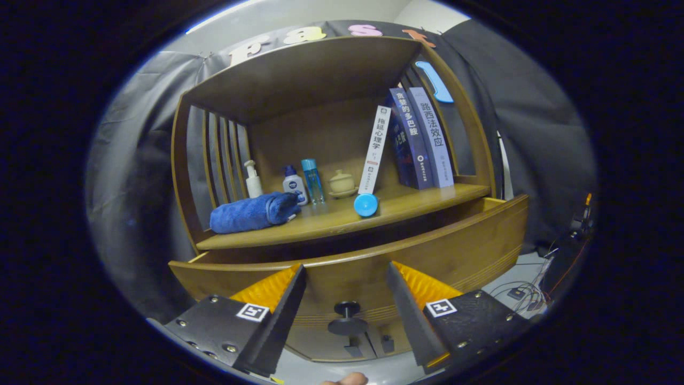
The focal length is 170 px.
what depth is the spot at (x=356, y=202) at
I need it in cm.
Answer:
22.2 cm
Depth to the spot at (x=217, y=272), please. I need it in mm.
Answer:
145 mm
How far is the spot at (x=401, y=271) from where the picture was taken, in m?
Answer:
0.122 m
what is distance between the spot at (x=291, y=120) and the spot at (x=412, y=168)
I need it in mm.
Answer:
437 mm
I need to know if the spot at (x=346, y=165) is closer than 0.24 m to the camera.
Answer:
no
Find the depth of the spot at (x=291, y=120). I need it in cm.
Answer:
51.9 cm
